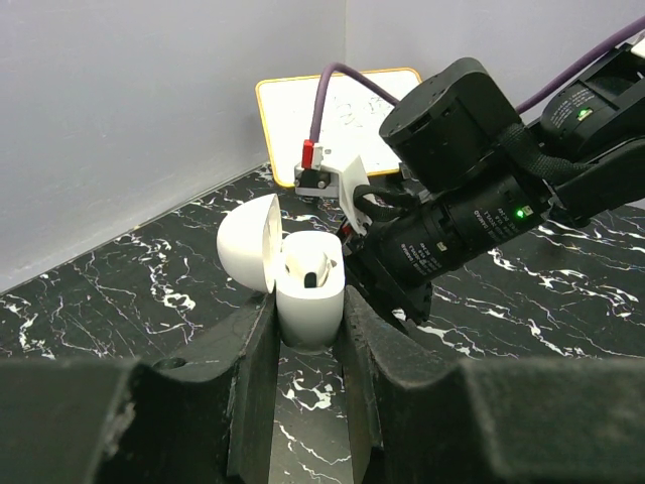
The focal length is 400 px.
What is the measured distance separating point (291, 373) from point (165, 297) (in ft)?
0.602

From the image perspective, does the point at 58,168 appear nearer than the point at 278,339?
No

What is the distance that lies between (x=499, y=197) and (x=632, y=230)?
417 mm

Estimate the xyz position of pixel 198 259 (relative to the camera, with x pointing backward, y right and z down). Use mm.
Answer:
(-508, -151, 19)

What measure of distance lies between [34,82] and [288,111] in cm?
34.6

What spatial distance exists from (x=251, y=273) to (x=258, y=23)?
0.666 meters

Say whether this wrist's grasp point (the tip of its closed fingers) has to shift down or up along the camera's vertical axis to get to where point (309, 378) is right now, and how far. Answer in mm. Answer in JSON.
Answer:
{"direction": "down", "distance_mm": 103}

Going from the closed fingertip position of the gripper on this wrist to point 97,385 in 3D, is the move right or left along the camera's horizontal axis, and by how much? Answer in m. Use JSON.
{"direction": "left", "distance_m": 0.016}

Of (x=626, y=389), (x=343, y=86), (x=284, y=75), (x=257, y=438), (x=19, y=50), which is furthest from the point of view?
(x=284, y=75)

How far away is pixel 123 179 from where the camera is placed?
1.876ft

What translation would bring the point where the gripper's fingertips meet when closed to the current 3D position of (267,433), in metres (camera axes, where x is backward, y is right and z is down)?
(0.042, -0.011, 0.033)

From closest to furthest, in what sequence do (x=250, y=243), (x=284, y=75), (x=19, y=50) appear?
(x=250, y=243) → (x=19, y=50) → (x=284, y=75)

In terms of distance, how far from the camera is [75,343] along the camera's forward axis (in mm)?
401

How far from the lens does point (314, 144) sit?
279 mm

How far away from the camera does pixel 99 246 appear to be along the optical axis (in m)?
0.540

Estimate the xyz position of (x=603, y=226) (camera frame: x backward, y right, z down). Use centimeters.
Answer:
(-53.6, 39.5, -2.5)

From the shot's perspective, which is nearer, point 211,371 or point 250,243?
point 211,371

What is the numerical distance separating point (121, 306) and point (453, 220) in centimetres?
36.9

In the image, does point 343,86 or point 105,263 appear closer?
point 105,263

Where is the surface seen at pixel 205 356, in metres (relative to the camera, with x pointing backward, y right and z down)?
(-0.081, -0.023, 0.023)

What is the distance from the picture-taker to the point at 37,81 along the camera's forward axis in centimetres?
45.5

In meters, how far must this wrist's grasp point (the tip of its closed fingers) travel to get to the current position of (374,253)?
0.147

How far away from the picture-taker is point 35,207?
49.5 cm

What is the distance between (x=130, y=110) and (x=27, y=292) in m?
0.272

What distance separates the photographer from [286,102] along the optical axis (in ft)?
2.158

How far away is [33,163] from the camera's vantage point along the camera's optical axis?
0.478 m

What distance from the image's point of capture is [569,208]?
22.6cm
